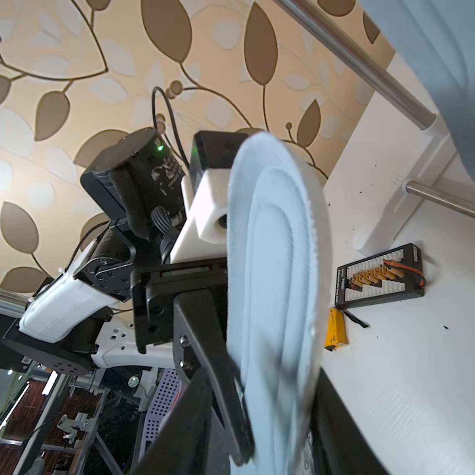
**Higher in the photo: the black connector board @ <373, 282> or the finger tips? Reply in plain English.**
In the photo, the black connector board @ <373, 282> appears higher than the finger tips.

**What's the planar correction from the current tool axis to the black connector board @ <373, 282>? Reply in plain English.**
It's 6.8 inches to the right and 6.0 inches down in the gripper's frame.

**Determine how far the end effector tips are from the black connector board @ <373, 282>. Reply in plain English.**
About 13.8 inches straight-line.

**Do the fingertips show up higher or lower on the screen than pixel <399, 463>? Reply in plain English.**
The fingertips are higher in the shot.

